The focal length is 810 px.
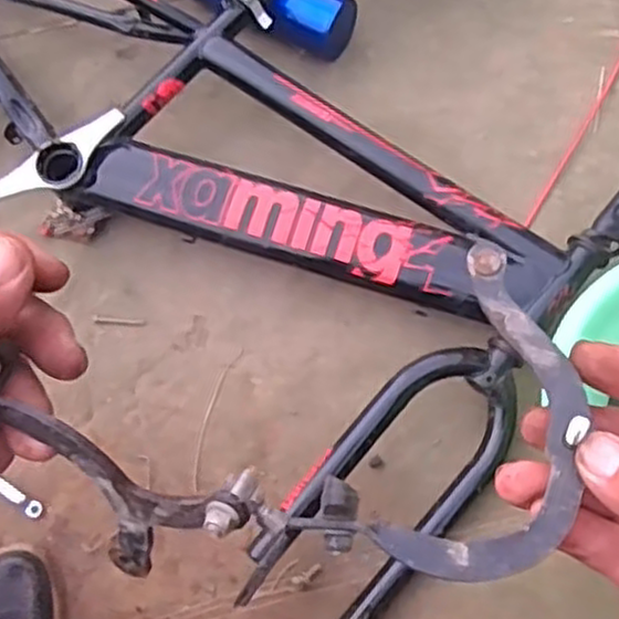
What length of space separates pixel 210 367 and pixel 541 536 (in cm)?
57.0

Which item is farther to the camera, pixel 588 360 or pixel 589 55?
pixel 589 55

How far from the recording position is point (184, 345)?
81.1 cm

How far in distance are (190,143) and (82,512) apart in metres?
0.412

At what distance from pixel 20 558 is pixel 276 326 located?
0.321m

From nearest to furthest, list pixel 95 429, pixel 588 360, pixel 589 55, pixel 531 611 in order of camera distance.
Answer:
pixel 588 360, pixel 531 611, pixel 95 429, pixel 589 55

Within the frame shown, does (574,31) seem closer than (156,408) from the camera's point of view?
No

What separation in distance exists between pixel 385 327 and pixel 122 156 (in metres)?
0.319

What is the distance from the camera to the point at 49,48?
94.8 cm

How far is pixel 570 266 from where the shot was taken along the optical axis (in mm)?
754

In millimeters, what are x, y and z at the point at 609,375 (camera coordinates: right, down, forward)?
(103, 23, 273)

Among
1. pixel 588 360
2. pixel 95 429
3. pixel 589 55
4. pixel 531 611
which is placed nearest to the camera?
pixel 588 360

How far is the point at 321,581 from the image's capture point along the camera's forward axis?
733 millimetres

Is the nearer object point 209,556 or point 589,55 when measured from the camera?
point 209,556

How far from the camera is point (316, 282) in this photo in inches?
32.35

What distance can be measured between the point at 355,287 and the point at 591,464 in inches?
22.41

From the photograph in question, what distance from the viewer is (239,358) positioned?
809 millimetres

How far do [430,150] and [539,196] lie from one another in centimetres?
12.7

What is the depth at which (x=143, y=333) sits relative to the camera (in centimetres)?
81.2

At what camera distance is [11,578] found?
0.717m

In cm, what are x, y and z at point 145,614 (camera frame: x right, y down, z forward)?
(-15.0, 27.9, 73.5)

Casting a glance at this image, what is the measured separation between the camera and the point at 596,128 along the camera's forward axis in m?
0.877

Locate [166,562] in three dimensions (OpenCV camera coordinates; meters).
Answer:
(-0.131, 0.232, 0.737)
